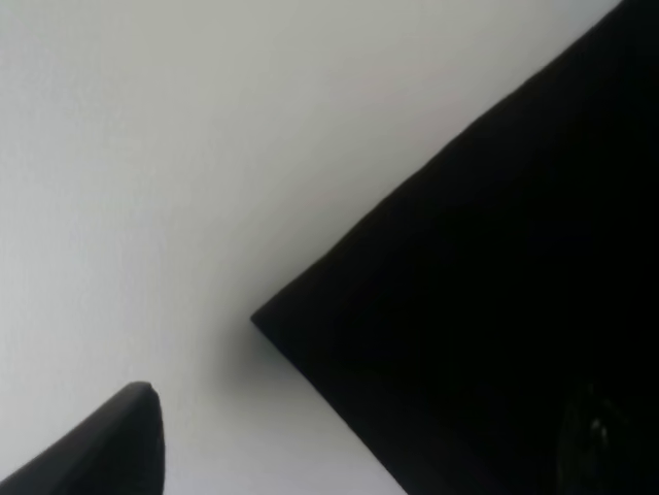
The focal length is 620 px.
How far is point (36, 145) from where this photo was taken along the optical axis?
0.134 meters

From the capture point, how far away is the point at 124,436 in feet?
0.334

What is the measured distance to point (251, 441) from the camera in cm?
15.1

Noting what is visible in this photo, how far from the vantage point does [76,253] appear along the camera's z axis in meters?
0.140

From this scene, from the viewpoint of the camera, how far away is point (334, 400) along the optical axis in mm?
150

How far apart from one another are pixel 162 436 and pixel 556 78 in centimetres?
11.1

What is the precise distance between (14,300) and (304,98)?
3.09 inches

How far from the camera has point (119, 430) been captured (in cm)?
10.0

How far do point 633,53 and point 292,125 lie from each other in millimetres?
74

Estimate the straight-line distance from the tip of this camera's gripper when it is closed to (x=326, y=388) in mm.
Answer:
27

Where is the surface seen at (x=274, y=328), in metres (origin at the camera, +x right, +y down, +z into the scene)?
(-0.014, 0.018, 0.147)

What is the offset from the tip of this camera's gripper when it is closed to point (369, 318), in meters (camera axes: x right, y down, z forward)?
(0.005, -0.015, 0.022)

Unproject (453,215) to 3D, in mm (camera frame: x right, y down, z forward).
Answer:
(27, -8, 141)

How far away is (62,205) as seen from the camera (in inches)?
5.40

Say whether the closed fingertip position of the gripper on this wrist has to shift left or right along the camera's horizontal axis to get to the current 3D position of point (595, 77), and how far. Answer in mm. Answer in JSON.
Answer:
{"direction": "right", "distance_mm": 53}

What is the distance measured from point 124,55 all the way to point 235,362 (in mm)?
72

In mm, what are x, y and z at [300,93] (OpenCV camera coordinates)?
(-8, -34, 136)

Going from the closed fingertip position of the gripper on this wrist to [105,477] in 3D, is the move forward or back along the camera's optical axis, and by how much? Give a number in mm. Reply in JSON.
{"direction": "back", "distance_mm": 28}

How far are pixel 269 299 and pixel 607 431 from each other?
75 millimetres

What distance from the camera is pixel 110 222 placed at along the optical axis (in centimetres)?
13.9

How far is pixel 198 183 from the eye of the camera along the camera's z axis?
0.138 metres
